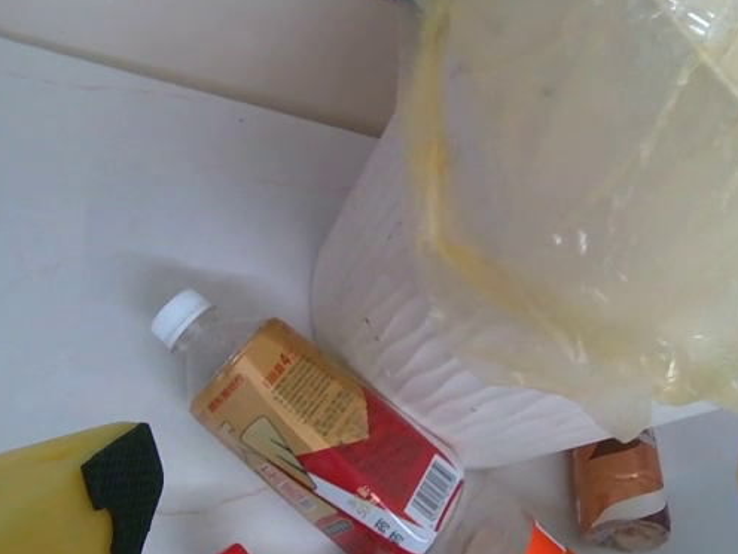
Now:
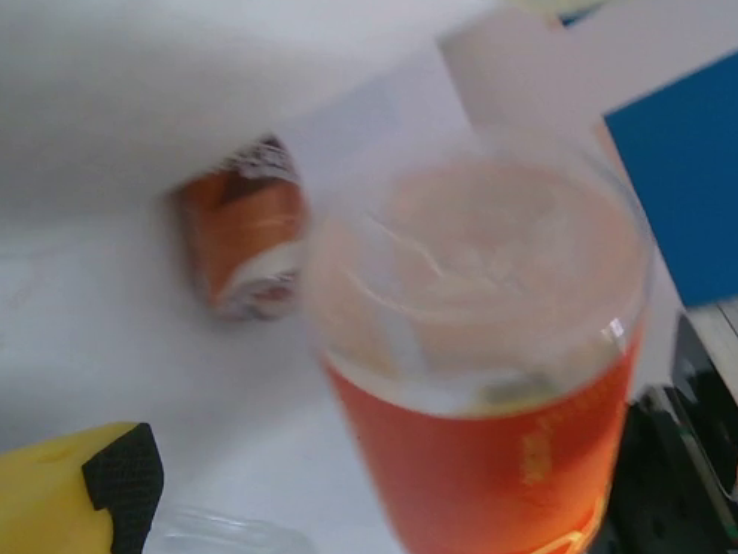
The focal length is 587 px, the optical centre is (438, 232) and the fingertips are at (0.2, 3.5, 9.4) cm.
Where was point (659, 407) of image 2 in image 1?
out of view
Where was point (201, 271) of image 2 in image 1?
[578, 503]
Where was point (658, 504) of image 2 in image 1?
out of view
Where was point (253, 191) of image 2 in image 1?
[622, 451]
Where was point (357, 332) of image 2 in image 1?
out of view
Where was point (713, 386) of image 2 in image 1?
out of view
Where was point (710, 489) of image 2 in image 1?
out of view
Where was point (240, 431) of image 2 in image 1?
out of view
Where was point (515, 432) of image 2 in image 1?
out of view
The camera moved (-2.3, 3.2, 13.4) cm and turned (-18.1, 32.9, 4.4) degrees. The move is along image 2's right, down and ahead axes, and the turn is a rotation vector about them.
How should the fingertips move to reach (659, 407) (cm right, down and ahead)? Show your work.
Match in image 1: out of view, so can't triangulate
Estimated depth ≈ 20.8 cm
Right of the camera = (x − centre x) × depth ÷ focal length = (659 − 438) × 20.8 ÷ 587 = 7.8 cm
Down from the camera = (y − centre y) × depth ÷ focal length = (407 − 232) × 20.8 ÷ 587 = 6.2 cm
Offset = (right, down, depth) − fingertips = (7.8, 6.2, 20.8) − (0.2, 3.5, 9.4) = (7.6, 2.7, 11.4) cm
If I closed now, would that point be between the fingertips? no
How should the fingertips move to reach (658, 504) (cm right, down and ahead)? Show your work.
Match in image 1: out of view, so can't triangulate
Estimated depth ≈ 19.2 cm
Right of the camera = (x − centre x) × depth ÷ focal length = (658 − 438) × 19.2 ÷ 587 = 7.2 cm
Down from the camera = (y − centre y) × depth ÷ focal length = (504 − 232) × 19.2 ÷ 587 = 8.9 cm
Offset = (right, down, depth) − fingertips = (7.2, 8.9, 19.2) − (0.2, 3.5, 9.4) = (7.0, 5.4, 9.8) cm
If I closed now, would that point be between the fingertips? no
